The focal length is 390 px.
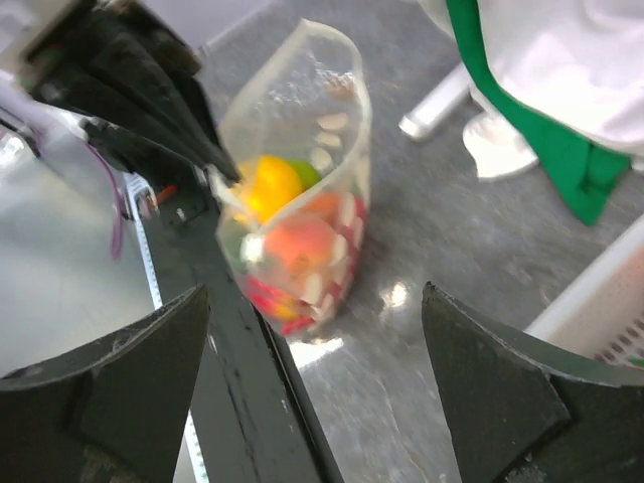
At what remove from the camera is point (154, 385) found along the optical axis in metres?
0.100

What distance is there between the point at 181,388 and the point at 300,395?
0.318m

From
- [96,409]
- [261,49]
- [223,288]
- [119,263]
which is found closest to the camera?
[96,409]

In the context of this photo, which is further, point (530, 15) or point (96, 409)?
point (530, 15)

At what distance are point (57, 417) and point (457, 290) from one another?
38.2 cm

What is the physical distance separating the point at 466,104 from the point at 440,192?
0.407 ft

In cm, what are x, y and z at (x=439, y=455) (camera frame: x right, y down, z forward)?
(10.7, 19.1, 35.0)

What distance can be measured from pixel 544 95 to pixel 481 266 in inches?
7.04

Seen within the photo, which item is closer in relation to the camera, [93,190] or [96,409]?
[96,409]

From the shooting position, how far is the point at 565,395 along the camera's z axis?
6.4 cm

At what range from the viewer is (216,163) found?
0.269 m

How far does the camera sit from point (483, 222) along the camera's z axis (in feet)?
1.365

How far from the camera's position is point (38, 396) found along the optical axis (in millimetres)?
59

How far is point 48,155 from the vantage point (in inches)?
29.41

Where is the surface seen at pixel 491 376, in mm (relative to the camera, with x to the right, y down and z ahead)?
(40, 31, 91)

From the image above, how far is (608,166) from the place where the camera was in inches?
14.72

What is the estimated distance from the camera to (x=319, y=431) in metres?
0.394
